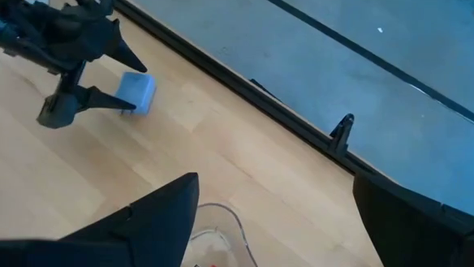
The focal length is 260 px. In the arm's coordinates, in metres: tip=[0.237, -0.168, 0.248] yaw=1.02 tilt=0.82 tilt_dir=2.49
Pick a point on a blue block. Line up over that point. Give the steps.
Blue block: pixel (135, 92)
Where the gripper would land: (241, 240)
Gap right in the image ≈ -0.164 m
Gap up in the image ≈ 0.200 m
Image right, in the arm's axes = (cos(yaw), sin(yaw)) = (cos(1.02), sin(1.02)) = (0.523, 0.852)
Image up, in the arm's axes = (-sin(yaw), cos(yaw)) = (-0.852, 0.523)
Move = gap right · image right + gap up · image up = -0.164 · (0.523, 0.852) + 0.200 · (-0.852, 0.523) = (-0.256, -0.035) m
Goal = tip + move = (0.237, -0.168) + (-0.256, -0.035) = (-0.019, -0.203) m
Distance to move = √((-0.256)² + (-0.035)²) = 0.258 m
Lined up before the move (within 0.02 m)? 0.258 ≥ 0.02, so no
